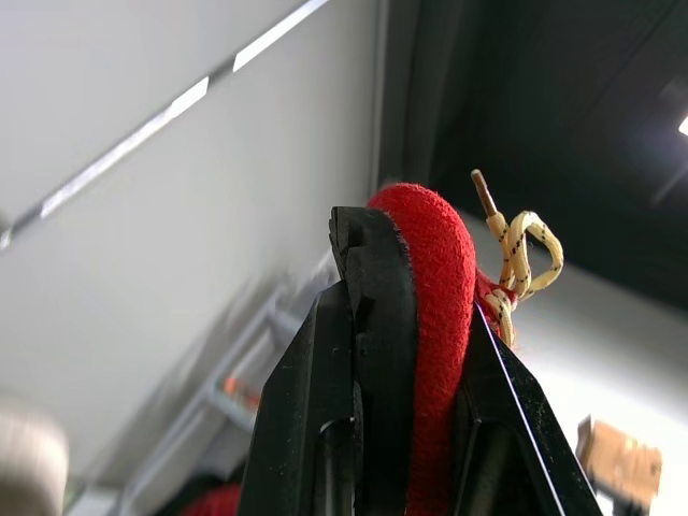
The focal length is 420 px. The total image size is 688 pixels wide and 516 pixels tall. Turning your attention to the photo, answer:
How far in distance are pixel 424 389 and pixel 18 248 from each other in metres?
1.022

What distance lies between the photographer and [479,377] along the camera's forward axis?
0.210 ft

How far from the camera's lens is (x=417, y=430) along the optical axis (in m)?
0.064

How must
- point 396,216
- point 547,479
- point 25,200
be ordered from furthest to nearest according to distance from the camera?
point 25,200 > point 396,216 > point 547,479

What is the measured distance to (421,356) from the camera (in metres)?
0.065

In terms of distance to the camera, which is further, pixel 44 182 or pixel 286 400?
pixel 44 182

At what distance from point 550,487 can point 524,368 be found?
18 millimetres

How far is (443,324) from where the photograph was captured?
0.214 ft

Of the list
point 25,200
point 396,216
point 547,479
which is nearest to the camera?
point 547,479

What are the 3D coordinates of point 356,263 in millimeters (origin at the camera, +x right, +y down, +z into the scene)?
(1, 1, 73)

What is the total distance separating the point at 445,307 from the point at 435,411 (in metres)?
0.016

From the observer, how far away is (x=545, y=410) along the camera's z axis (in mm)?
61

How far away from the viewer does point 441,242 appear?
0.070 m

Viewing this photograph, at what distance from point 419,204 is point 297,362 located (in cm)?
3.5

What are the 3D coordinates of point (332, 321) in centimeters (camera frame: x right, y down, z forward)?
(-0.3, 1.0, 7.0)

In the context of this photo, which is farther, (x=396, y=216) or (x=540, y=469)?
(x=396, y=216)

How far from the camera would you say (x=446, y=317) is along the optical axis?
0.066 m

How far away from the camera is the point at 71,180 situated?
862 millimetres

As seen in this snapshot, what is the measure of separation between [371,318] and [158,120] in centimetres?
104.5

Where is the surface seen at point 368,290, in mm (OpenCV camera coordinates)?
(3, 5, 67)

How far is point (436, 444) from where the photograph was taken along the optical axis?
0.064m

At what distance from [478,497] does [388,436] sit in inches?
0.60

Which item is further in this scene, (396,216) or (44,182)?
(44,182)
